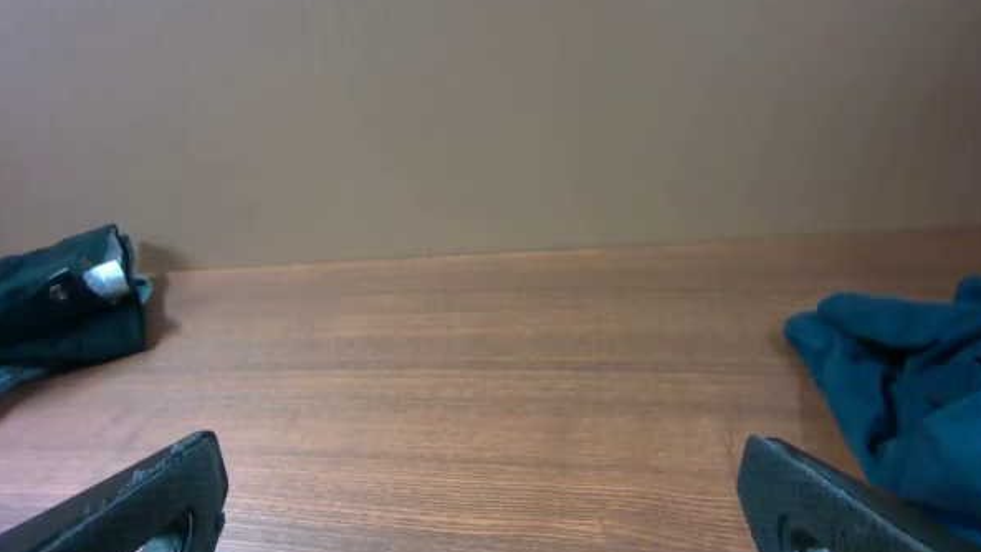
Operator: How far apart sideways are the gripper tips and the cloth located at x=917, y=364, and in what direction?
Robot: About 24.5 cm to the right, I think.
Operator: Estimate how much forward motion is left before the fingertips draw even with the cloth located at x=917, y=364.
Robot: 18.7 cm in the pointing direction.
